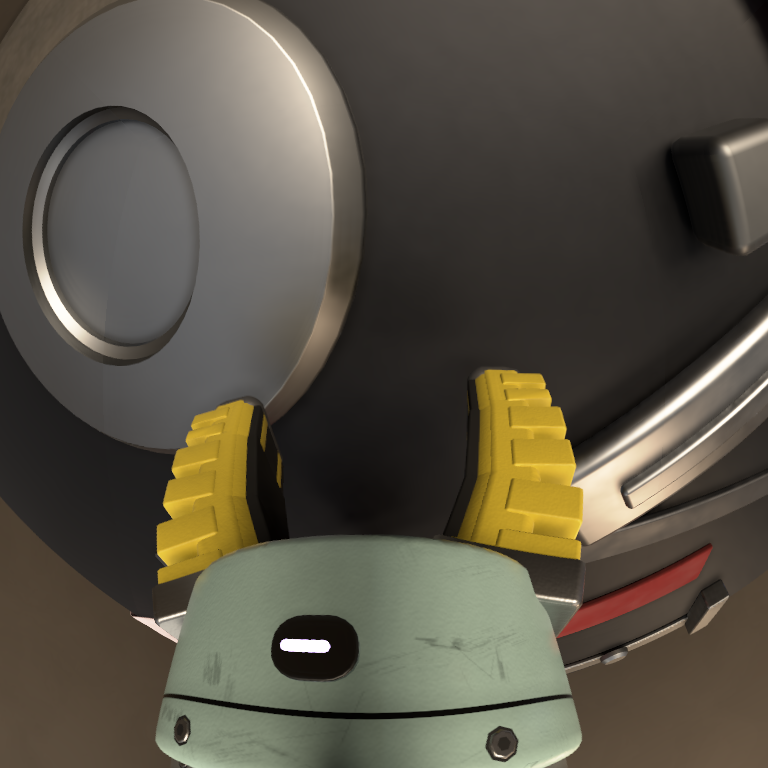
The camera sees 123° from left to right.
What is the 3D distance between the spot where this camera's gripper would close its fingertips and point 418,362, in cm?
4.6

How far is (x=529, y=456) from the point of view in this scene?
0.244 ft

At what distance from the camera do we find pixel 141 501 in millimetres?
215

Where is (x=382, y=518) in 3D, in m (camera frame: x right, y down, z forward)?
(-0.001, 0.079, 0.201)

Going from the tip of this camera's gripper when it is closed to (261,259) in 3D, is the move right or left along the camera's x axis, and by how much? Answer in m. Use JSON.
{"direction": "left", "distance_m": 0.037}

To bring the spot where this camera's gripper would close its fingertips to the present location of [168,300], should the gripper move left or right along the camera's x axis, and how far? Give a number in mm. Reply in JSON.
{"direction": "left", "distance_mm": 92}

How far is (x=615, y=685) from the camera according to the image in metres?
0.904

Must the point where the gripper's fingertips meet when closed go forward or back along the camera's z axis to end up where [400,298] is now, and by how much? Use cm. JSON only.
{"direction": "forward", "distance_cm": 1.9}

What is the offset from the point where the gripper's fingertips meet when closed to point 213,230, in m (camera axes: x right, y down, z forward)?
(-0.055, -0.072, -0.008)

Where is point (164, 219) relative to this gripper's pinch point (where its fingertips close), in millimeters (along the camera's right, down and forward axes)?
(-87, -86, 3)

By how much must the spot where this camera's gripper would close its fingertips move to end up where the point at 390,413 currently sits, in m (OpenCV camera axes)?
(0.008, -0.004, 0.046)

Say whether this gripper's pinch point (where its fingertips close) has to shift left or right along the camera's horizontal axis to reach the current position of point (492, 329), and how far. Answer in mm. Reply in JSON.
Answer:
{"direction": "right", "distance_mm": 50}

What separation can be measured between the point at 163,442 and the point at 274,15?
19.7cm

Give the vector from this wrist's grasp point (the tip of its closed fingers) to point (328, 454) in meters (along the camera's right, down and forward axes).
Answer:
(-0.023, 0.019, 0.060)

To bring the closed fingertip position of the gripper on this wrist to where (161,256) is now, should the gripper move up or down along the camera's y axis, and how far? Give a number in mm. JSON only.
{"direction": "up", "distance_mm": 72}

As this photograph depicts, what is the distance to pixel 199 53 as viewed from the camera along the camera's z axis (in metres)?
0.074

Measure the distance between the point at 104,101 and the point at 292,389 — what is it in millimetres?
151

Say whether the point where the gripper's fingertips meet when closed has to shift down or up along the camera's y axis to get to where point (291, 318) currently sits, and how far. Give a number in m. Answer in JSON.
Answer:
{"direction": "up", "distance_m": 0.041}

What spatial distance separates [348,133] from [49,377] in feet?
0.678

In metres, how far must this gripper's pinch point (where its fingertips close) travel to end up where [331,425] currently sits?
0.055
